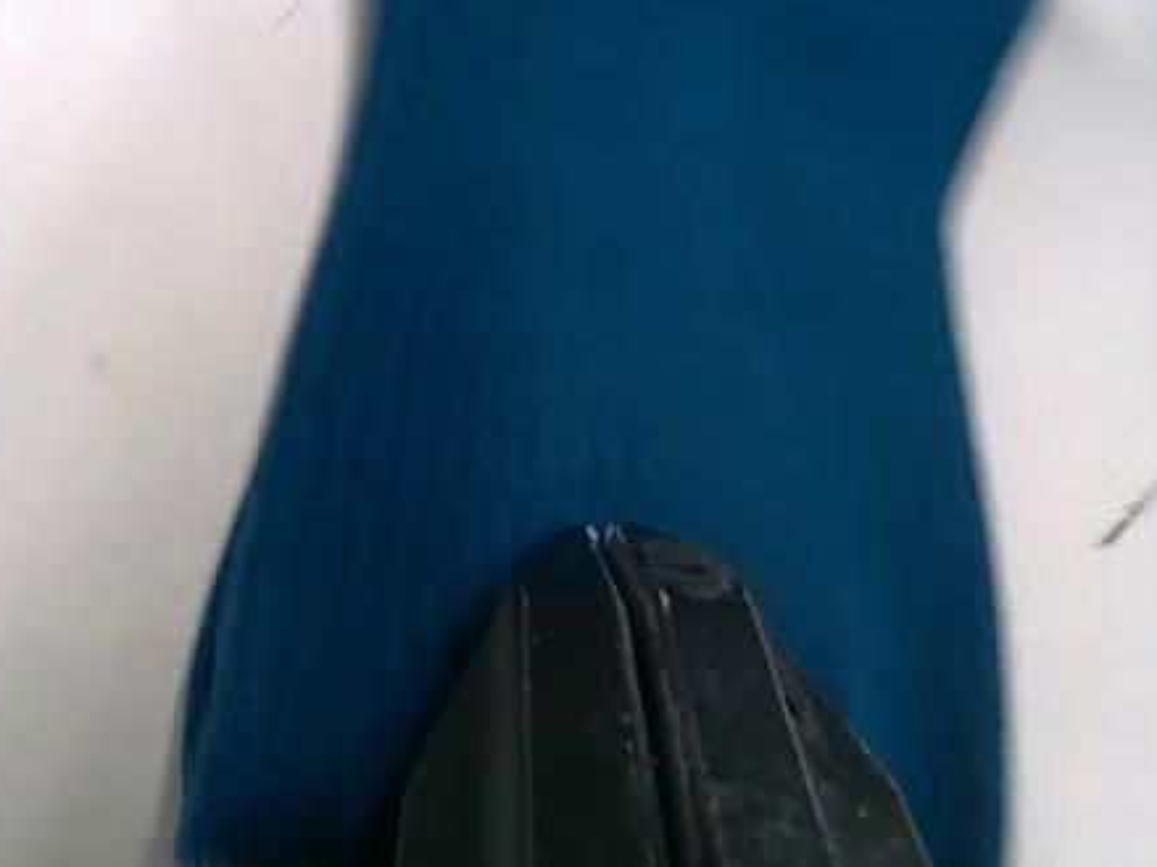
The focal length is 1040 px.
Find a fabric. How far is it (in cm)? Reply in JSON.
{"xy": [631, 275], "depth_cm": 11.5}
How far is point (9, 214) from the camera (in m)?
0.123
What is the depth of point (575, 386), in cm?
10.6
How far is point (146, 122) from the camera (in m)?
0.132
